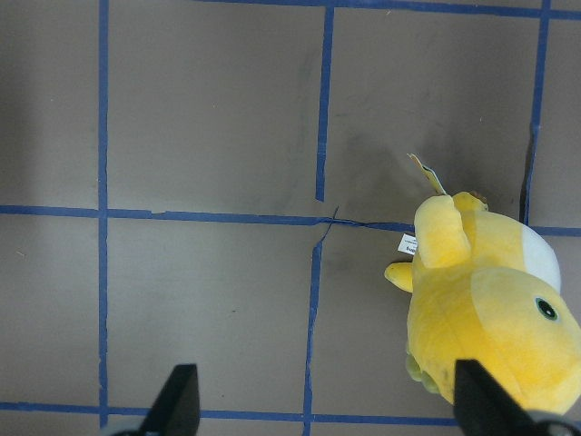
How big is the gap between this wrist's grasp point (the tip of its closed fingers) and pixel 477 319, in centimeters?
16.4

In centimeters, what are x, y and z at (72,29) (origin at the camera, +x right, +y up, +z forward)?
(-23.7, 20.5, 45.2)

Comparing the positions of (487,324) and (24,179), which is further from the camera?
(24,179)

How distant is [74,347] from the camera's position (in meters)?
0.486

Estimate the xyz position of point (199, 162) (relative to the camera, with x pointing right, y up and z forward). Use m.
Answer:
(-0.102, 0.064, 0.468)

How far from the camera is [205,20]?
0.453 metres

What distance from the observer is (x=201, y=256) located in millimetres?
478

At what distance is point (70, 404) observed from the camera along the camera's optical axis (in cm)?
49.3

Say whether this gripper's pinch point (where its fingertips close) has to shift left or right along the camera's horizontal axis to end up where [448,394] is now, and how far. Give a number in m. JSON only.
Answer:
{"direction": "right", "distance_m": 0.095}

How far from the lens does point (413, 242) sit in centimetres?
47.7

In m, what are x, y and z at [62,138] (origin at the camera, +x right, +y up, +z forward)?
(-0.253, 0.089, 0.463)

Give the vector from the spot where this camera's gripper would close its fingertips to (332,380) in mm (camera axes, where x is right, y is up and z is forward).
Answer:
(36, -130, 333)

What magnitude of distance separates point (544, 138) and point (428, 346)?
0.309 metres

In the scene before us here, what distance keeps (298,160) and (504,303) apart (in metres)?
0.262

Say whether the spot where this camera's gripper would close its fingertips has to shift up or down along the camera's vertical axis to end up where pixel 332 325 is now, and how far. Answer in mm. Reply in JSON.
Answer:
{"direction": "down", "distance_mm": 65}

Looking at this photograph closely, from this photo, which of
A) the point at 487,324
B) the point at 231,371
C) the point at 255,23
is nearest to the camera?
the point at 487,324

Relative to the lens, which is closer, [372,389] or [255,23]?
[255,23]

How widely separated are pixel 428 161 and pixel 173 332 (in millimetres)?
349

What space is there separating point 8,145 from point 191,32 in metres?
0.237

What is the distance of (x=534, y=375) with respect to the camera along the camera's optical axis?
26.0 centimetres

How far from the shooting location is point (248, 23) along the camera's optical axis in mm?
454

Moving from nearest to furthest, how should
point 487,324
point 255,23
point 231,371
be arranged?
point 487,324 → point 255,23 → point 231,371

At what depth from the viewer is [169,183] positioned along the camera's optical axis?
1.540 feet

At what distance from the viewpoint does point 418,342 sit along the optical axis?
1.020 feet

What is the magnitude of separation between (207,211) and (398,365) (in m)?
0.284

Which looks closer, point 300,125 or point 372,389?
point 300,125

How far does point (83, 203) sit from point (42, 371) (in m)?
0.205
